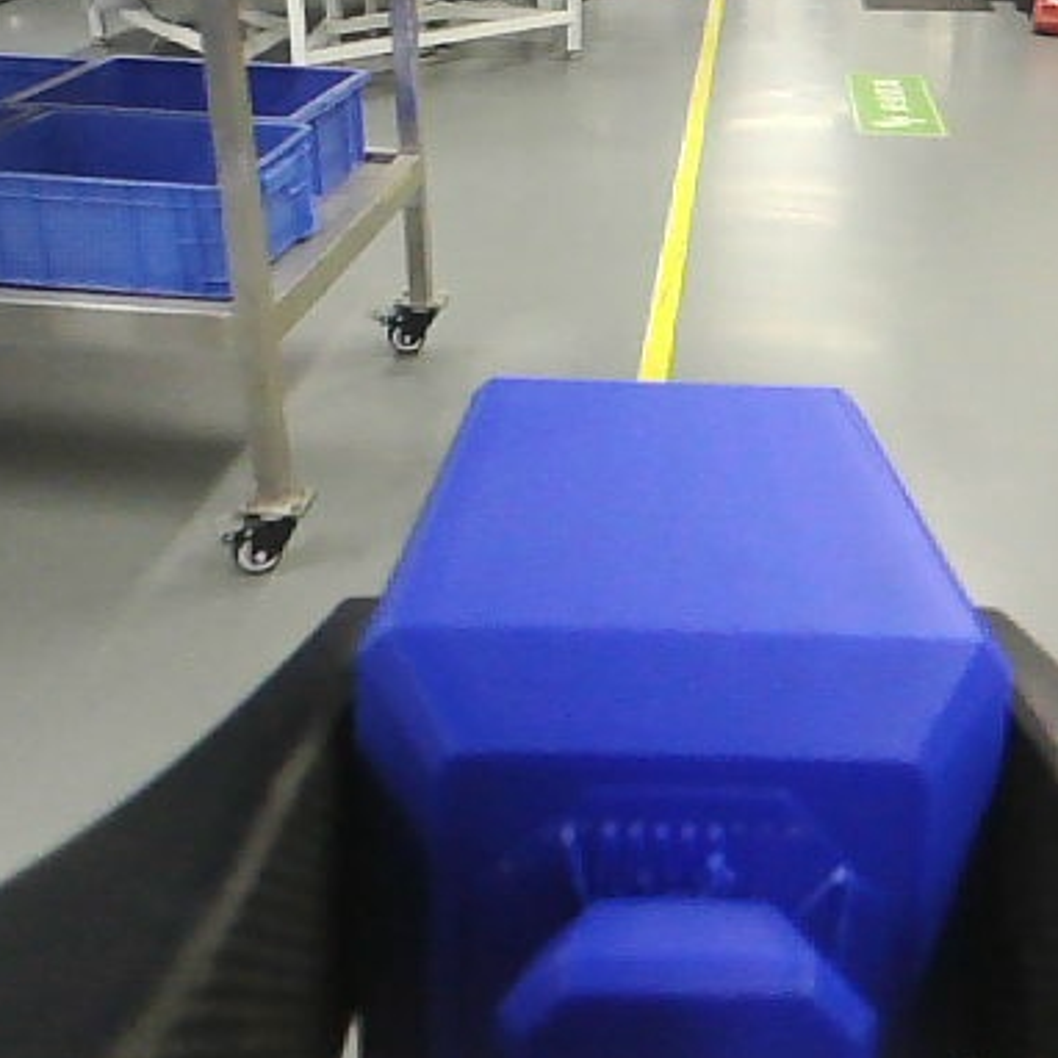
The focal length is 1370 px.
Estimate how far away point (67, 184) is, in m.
1.77
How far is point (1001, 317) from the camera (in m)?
2.79
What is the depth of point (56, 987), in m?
0.06
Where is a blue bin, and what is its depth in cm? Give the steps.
Location: (677, 657)
Edges: (362, 738), (1007, 675)
Apparent span = √((1007 - 362)² + (738 - 675)²) = 648 px
Actual span ≈ 4.5 cm
Distance from the camera = focal length × actual span / apparent span = 1370 × 4.5 / 648 = 9.5 cm
